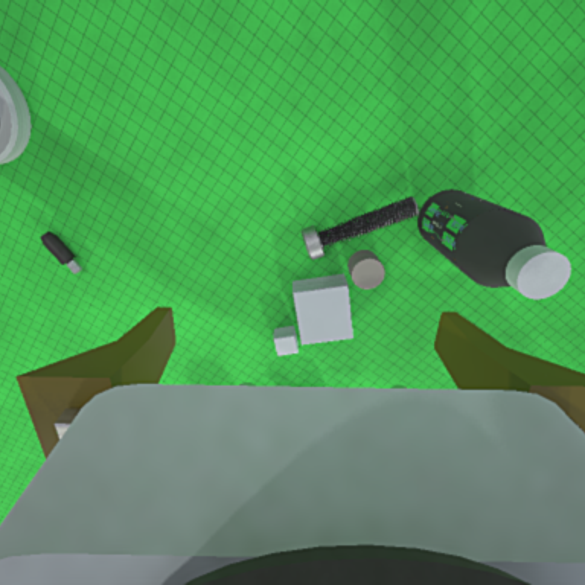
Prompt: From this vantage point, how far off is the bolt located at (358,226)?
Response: 33.3 centimeters

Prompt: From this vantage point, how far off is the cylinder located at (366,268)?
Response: 34.4 centimeters

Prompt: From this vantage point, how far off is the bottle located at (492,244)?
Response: 23.9 centimeters

